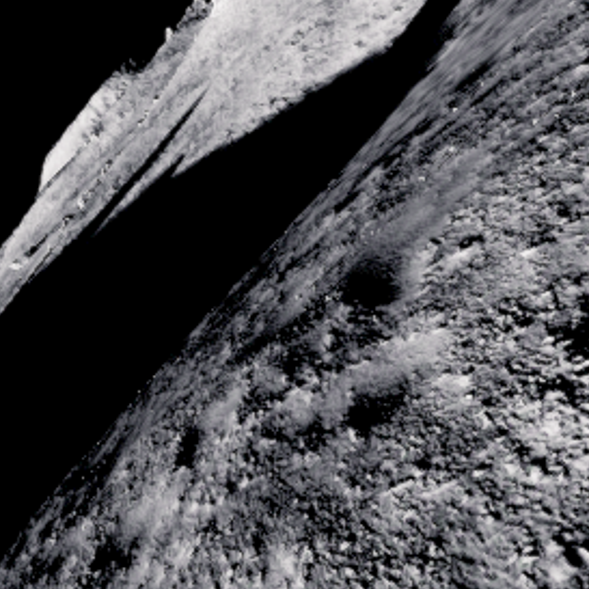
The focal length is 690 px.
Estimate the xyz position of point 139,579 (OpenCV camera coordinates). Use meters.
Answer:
(-0.99, 1.77, 4.24)

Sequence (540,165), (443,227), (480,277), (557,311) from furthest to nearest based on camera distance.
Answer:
(443,227) > (540,165) > (480,277) > (557,311)

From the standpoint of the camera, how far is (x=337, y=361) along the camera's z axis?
4.34 metres

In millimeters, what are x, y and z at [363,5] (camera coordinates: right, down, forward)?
(3577, -16403, 40019)

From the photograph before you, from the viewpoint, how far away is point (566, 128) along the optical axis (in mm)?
4031

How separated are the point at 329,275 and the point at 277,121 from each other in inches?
1399

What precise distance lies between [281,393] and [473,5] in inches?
820

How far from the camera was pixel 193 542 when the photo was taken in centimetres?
398

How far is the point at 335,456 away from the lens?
350cm

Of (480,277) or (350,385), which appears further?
(350,385)

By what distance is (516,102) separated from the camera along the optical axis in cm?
543

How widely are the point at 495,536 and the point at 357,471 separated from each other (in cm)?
95

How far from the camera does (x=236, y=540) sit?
142 inches

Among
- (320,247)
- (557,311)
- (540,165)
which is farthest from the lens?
(320,247)

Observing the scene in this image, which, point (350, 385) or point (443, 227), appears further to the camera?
point (443, 227)

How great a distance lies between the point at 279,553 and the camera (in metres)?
3.22

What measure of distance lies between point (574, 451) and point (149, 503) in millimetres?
3611

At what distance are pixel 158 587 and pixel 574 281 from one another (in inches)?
107

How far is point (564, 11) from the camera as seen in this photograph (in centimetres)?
656

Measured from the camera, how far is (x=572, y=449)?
7.84 ft

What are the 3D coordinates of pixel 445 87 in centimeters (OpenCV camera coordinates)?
(194, -281, 978)

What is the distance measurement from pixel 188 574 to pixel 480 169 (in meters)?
3.10
